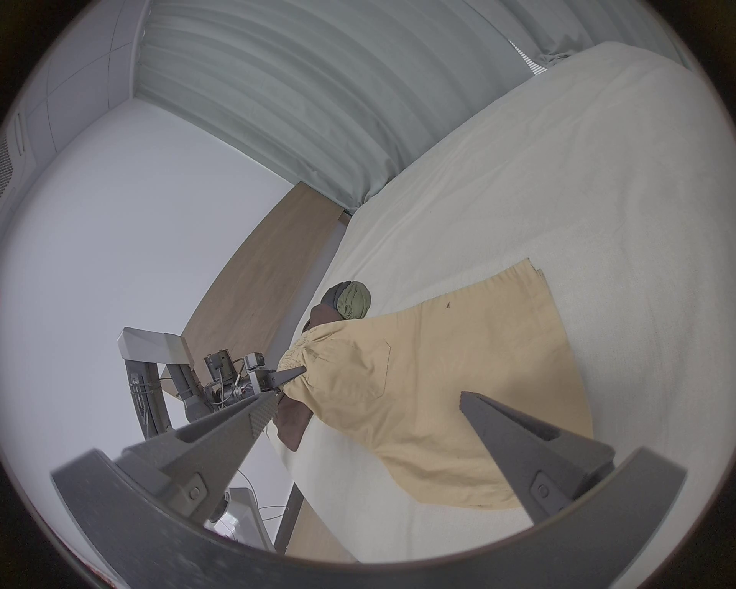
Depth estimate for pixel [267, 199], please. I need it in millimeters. The camera is 1168 mm from pixel [267, 199].
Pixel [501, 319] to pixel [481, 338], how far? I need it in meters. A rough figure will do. 0.04 m
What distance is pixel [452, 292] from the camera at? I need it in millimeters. It's roughly 297 mm from the lens.
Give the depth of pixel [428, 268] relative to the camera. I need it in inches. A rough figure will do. Around 16 in.
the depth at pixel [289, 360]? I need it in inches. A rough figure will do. The camera is 15 in from pixel [289, 360].
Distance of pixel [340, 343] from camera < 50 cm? yes
